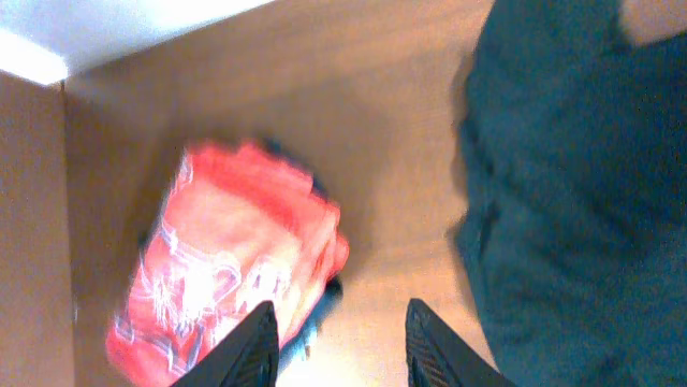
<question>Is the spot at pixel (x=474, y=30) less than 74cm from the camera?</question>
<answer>yes</answer>
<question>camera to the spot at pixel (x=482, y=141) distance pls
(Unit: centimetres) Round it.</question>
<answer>42cm</answer>
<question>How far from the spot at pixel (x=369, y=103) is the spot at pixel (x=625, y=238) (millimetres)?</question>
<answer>328mm</answer>
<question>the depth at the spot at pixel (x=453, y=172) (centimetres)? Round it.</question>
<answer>43cm</answer>
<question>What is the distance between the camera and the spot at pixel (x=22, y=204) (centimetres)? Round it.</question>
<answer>54cm</answer>
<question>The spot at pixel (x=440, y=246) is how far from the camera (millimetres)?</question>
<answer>422mm</answer>
